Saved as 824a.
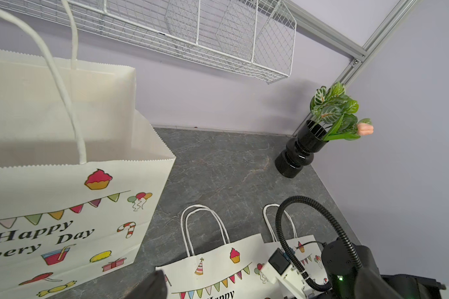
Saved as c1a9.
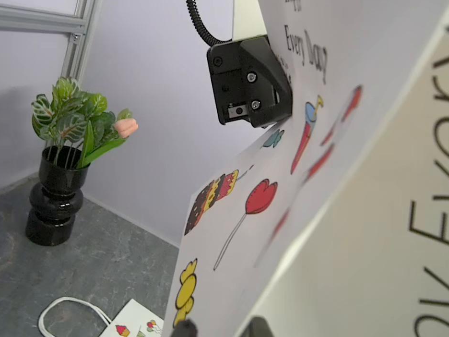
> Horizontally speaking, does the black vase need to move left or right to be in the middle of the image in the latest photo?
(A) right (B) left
A
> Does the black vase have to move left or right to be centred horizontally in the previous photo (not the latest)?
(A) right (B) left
B
